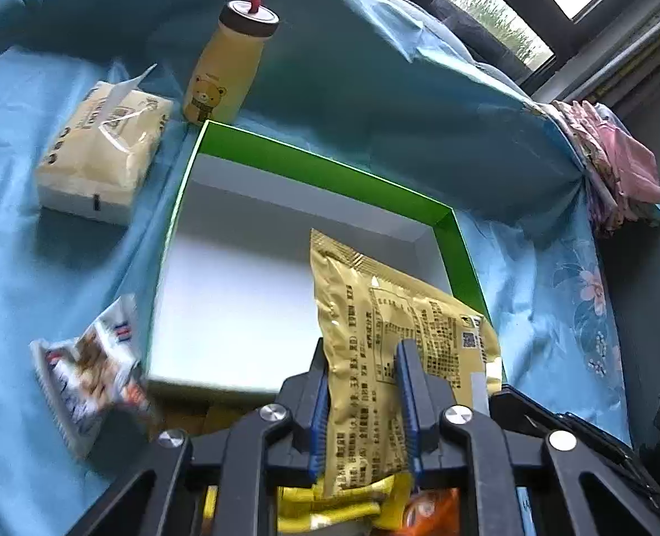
Q1. Does the gold snack packet located at (399, 334) or the orange packet located at (426, 512) sit farther from the camera?
A1. the orange packet

Q2. Does the spot at pixel (634, 238) or the yellow bear bottle located at (228, 68) sit farther from the camera?
A2. the spot at pixel (634, 238)

Q3. Does the spot at pixel (388, 110) or the tissue pack located at (100, 151) sit farther from the camera?
A3. the spot at pixel (388, 110)

Q4. Does the spot at pixel (118, 402) or the spot at pixel (292, 326) sit farther from the camera?
A4. the spot at pixel (292, 326)

Q5. Does the spot at pixel (124, 336) or the open green box located at (316, 168) sit farther from the camera?
A5. the open green box located at (316, 168)

